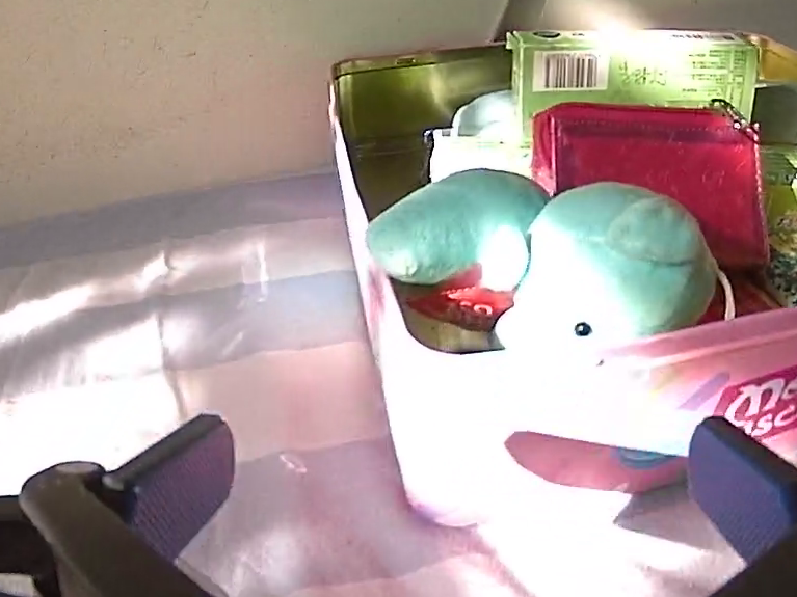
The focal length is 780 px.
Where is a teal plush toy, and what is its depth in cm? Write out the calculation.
Position in the image: (607, 264)
Edges: (368, 245), (716, 281)
Size in the image = √((716 - 368)² + (281 - 245)²) = 350 px
True size ≈ 11.3 cm
Depth = focal length × true size / size in the image = 780 × 11.3 / 350 = 25.2 cm
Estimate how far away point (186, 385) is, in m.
0.303
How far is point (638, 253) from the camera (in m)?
0.230
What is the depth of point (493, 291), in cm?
25.1
